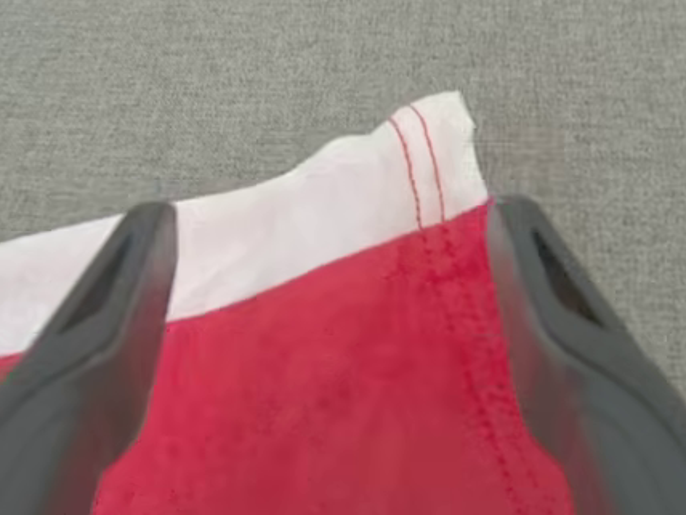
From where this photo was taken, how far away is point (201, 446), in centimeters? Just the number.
16.0
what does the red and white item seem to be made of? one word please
fabric
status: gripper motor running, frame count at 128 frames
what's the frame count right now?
128 frames
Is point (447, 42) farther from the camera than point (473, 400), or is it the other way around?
point (447, 42)
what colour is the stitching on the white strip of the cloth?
red
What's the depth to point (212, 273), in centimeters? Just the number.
17.6
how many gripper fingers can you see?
there are two gripper fingers in view.
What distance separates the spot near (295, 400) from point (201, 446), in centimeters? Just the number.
2.1
